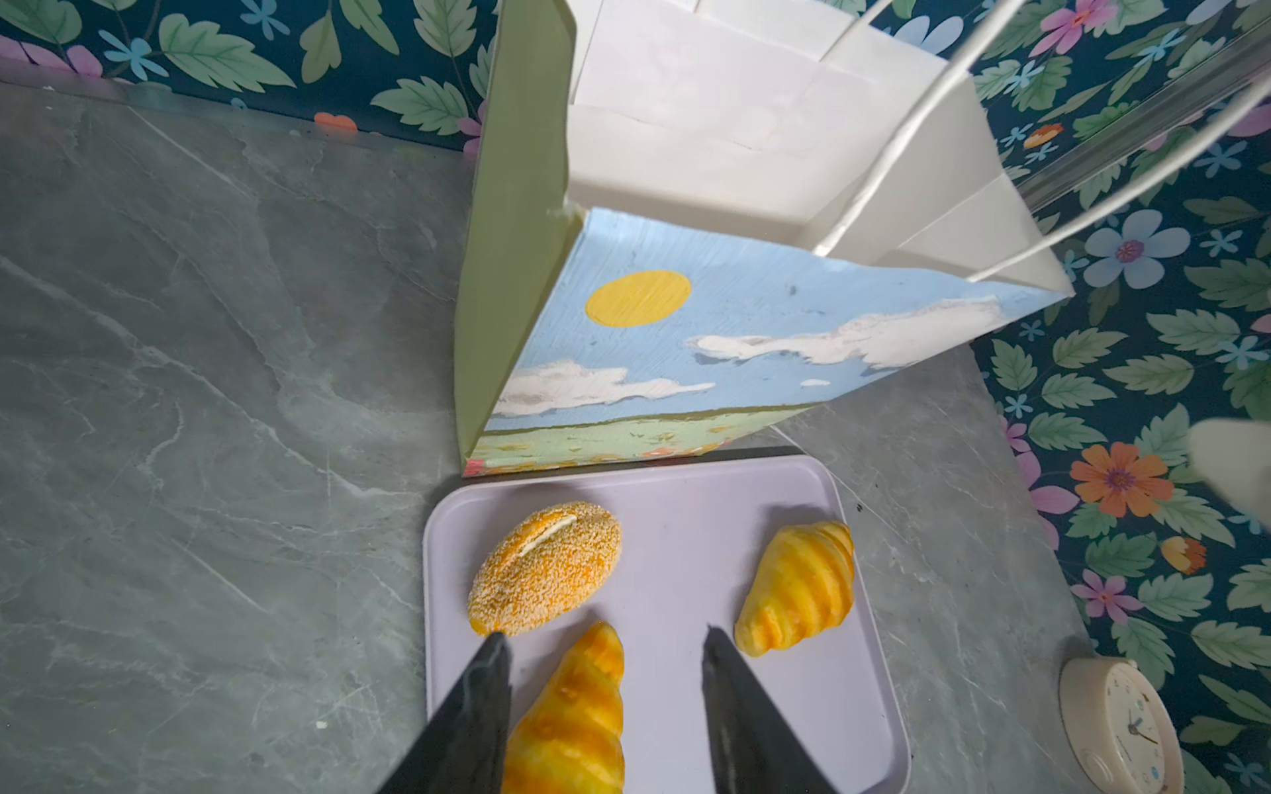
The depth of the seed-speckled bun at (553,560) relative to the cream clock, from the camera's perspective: closer.
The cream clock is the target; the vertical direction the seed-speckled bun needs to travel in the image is down.
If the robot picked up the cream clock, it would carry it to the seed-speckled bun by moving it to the left in the frame.
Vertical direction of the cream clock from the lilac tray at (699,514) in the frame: down
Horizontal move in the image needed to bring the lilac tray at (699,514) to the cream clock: right.
